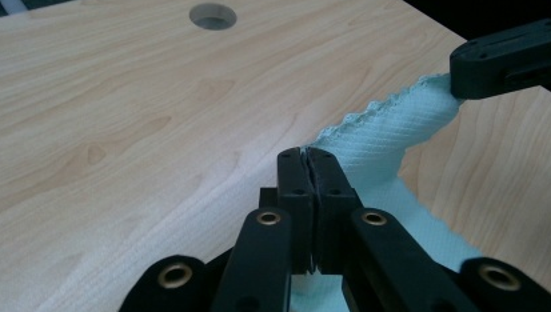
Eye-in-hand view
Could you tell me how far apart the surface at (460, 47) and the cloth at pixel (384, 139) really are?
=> That's roughly 6.0 cm.
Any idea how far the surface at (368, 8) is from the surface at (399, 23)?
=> My estimate is 4.3 cm.
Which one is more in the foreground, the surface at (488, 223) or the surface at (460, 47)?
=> The surface at (460, 47) is in front.
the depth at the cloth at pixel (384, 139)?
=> 13.2 cm, roughly.
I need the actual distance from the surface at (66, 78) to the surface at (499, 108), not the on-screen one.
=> Approximately 41.1 cm.
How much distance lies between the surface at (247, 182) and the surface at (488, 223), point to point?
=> Roughly 18.8 cm in a straight line.
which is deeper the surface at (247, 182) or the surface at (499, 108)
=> The surface at (499, 108), it's more distant.
